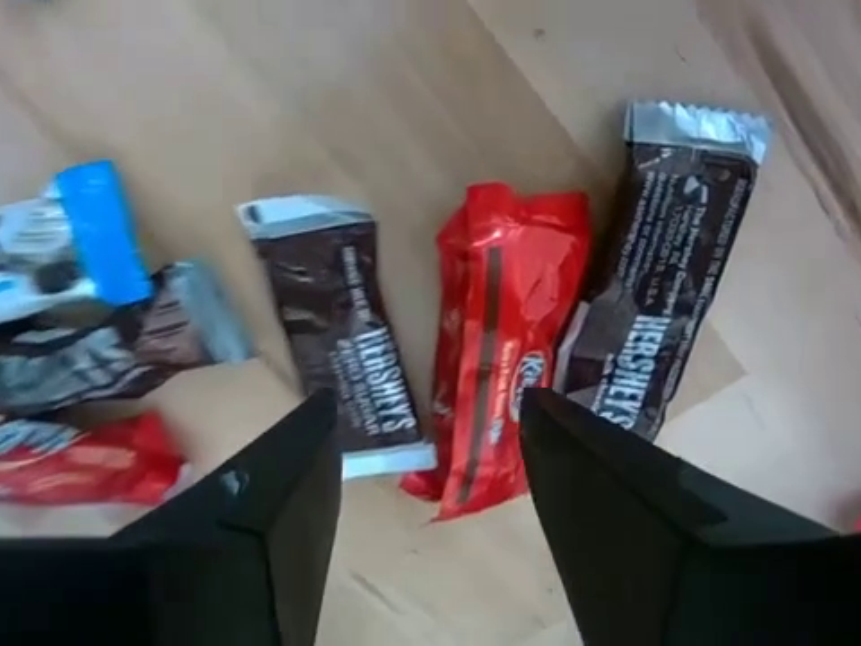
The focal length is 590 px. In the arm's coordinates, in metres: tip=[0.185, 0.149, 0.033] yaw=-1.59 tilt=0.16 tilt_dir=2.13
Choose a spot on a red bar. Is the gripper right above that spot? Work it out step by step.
Red bar: at (494, 341)
Spot straight below the gripper: (452, 358)
Offset right in the image ≈ 0.009 m
Offset up in the image ≈ 0.004 m
Image right, in the arm's axes = (cos(yaw), sin(yaw)) = (cos(-1.59), sin(-1.59)) = (-0.019, -1.000)
Image up, in the arm's axes = (-sin(yaw), cos(yaw)) = (1.000, -0.019)
Move = offset right · image right + offset up · image up = 0.009 · (-0.019, -1.000) + 0.004 · (1.000, -0.019) = (0.004, -0.009) m
Target = tip + move = (0.185, 0.149) + (0.004, -0.009) = (0.189, 0.140) m
Distance to move = √(0.004² + (-0.009)²) = 0.010 m
Lined up (within 0.02 m)? 0.010 < 0.02, so yes
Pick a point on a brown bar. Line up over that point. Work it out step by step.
Brown bar: at (350, 359)
Spot straight below the gripper: (452, 358)
Offset right in the image ≈ -0.025 m
Offset up in the image ≈ -0.007 m
Image right, in the arm's axes = (cos(yaw), sin(yaw)) = (cos(-1.59), sin(-1.59)) = (-0.019, -1.000)
Image up, in the arm's axes = (-sin(yaw), cos(yaw)) = (1.000, -0.019)
Move = offset right · image right + offset up · image up = -0.025 · (-0.019, -1.000) + (-0.007) · (1.000, -0.019) = (-0.007, 0.025) m
Target = tip + move = (0.185, 0.149) + (-0.007, 0.025) = (0.178, 0.174) m
Distance to move = √((-0.007)² + 0.025²) = 0.026 m
Lined up before the move (within 0.02 m)? 0.026 ≥ 0.02, so no
